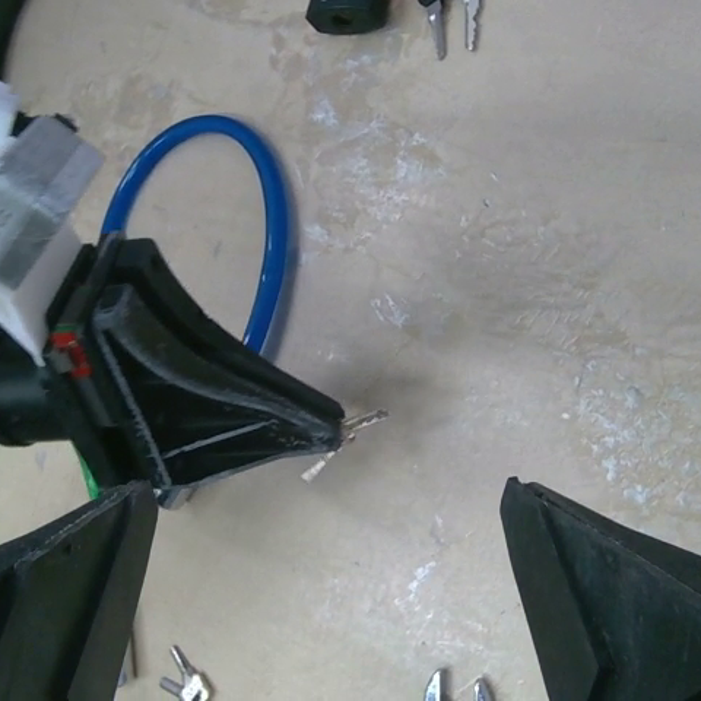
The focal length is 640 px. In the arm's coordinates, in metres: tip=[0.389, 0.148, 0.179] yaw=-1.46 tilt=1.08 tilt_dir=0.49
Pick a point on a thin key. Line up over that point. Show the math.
Thin key: pixel (440, 43)
Spot straight below the gripper: (541, 462)
Gap right in the image ≈ -0.041 m
Gap up in the image ≈ 0.220 m
Image right, in the arm's axes = (cos(yaw), sin(yaw)) = (cos(-1.46), sin(-1.46)) = (0.111, -0.994)
Image up, in the arm's axes = (-sin(yaw), cos(yaw)) = (0.994, 0.111)
Move = gap right × image right + gap up × image up = -0.041 × (0.111, -0.994) + 0.220 × (0.994, 0.111) = (0.214, 0.065) m
New position = tip + move = (0.389, 0.148) + (0.214, 0.065) = (0.603, 0.213) m
Distance to move = √(0.214² + 0.065²) = 0.224 m
Already lined up (within 0.02 m)? 0.224 ≥ 0.02, so no
